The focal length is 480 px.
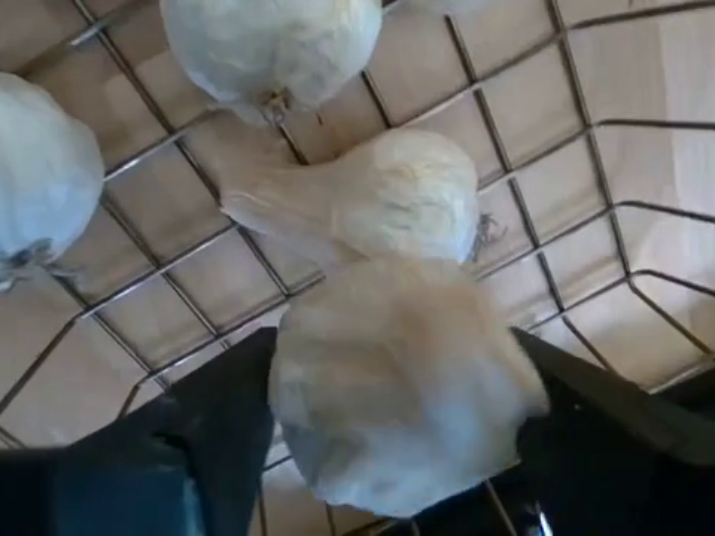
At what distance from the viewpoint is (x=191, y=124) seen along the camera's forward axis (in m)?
0.130

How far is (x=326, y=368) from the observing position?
3.42 inches

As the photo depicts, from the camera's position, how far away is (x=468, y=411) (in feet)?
0.273

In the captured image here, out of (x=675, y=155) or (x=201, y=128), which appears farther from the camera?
(x=675, y=155)

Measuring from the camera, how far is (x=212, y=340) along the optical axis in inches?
6.34

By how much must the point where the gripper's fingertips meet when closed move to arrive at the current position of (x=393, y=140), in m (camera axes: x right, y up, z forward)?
(0.001, 0.051, 0.016)

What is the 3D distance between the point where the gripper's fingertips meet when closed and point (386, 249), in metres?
0.028

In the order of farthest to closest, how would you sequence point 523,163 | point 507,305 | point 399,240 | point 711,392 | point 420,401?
point 711,392 → point 507,305 → point 523,163 → point 399,240 → point 420,401

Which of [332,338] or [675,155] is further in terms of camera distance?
[675,155]

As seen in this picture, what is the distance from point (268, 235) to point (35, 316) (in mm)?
79

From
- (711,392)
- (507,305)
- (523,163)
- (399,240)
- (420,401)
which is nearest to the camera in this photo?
(420,401)

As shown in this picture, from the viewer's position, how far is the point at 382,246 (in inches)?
4.93

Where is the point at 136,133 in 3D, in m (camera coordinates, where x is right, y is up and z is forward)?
(-0.060, 0.036, 0.129)

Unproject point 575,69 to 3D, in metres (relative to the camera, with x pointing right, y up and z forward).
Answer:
(0.063, 0.057, 0.140)

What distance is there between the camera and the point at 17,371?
155 millimetres

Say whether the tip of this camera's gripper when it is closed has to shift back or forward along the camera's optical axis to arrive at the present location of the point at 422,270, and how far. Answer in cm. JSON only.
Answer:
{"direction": "back", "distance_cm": 1.9}

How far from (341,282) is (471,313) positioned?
2.4 centimetres

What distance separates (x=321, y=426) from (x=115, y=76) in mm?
101

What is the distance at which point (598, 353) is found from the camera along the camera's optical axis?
189 millimetres

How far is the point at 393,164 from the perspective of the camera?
12.3cm

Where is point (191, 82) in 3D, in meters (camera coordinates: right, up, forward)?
(-0.044, 0.049, 0.126)

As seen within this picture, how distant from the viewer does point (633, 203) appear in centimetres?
16.2

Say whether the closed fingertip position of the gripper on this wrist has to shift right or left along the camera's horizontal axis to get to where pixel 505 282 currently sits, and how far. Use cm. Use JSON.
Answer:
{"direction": "right", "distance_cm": 4.3}

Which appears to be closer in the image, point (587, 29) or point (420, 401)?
point (420, 401)

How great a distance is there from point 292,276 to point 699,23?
140mm

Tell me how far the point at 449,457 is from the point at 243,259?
0.090 meters

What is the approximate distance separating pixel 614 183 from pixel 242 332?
0.431ft
